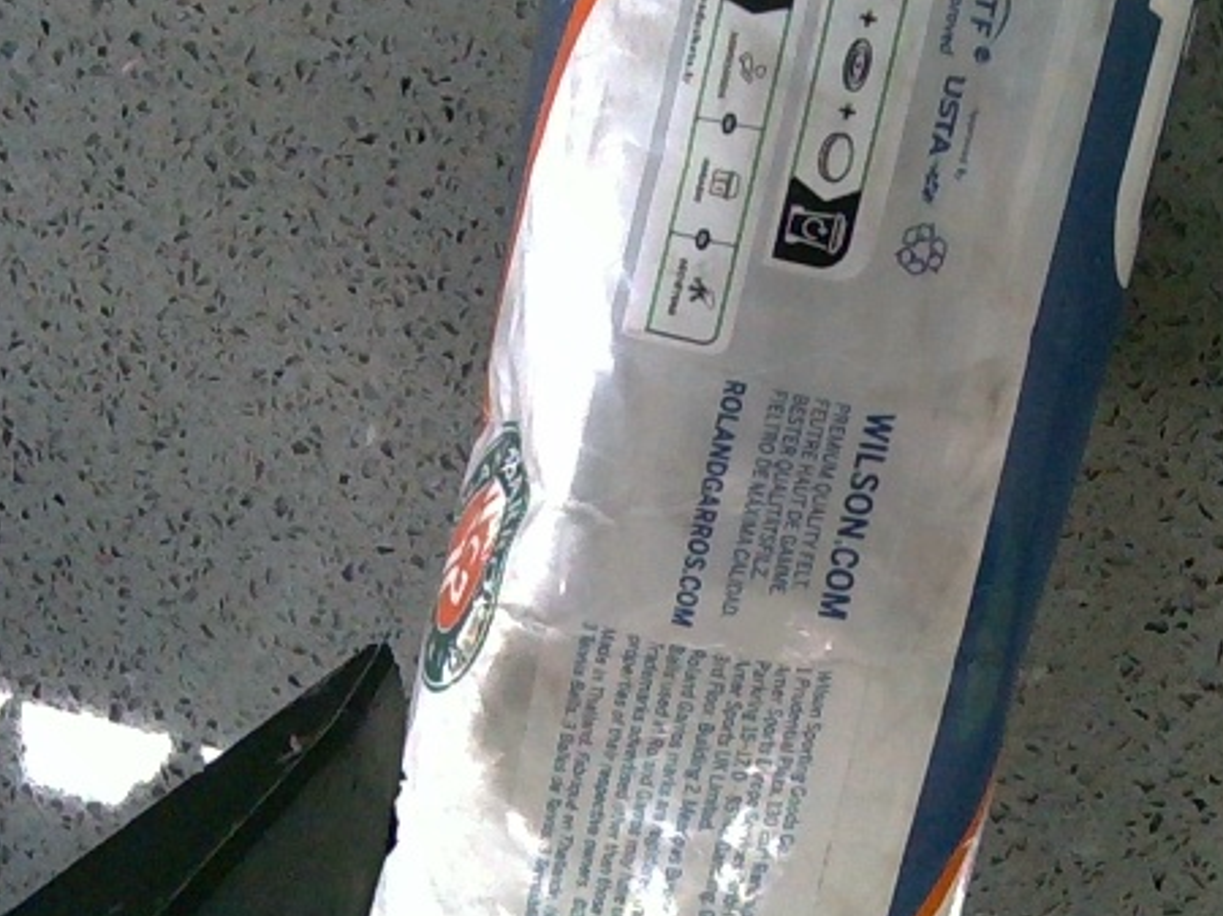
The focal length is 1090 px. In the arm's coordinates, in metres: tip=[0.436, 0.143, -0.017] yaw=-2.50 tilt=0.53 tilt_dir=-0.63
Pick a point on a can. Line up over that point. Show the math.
Can: at (868, 20)
Spot straight below the gripper: (831, 682)
Gap right in the picture: about 0.004 m
Gap up in the picture: about 0.058 m
Picture right, in the arm's axes = (cos(yaw), sin(yaw)) = (cos(-2.50), sin(-2.50)) = (-0.801, -0.598)
Picture up, in the arm's axes = (-sin(yaw), cos(yaw)) = (0.598, -0.801)
Move = gap right * picture right + gap up * picture up = 0.004 * (-0.801, -0.598) + 0.058 * (0.598, -0.801) = (0.031, -0.049) m
Target = tip + move = (0.436, 0.143) + (0.031, -0.049) = (0.467, 0.094) m
Length of the move = sqrt(0.031^2 + (-0.049)^2) = 0.058 m
Already lined up (within 0.02 m)? 0.058 >= 0.02, so no
